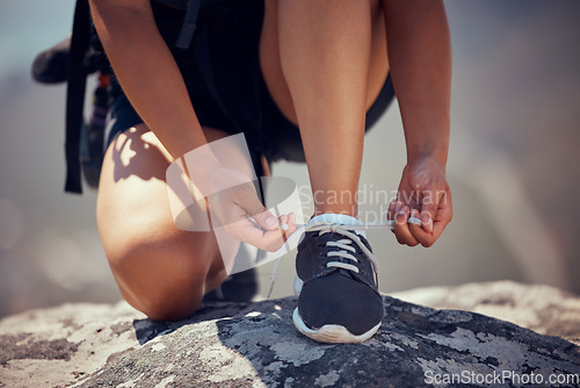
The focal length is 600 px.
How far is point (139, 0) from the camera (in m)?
0.768
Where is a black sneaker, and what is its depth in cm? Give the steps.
Position in the image: (336, 286)
Opposite edges: (328, 224), (345, 342)
Size in the image = √((345 - 328)² + (342 - 224)²) = 119 px
True size ≈ 13.5 cm
Distance = focal length · true size / size in the image = 600 · 13.5 / 119 = 68.1 cm
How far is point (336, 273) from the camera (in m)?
0.689
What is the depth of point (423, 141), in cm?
82.0
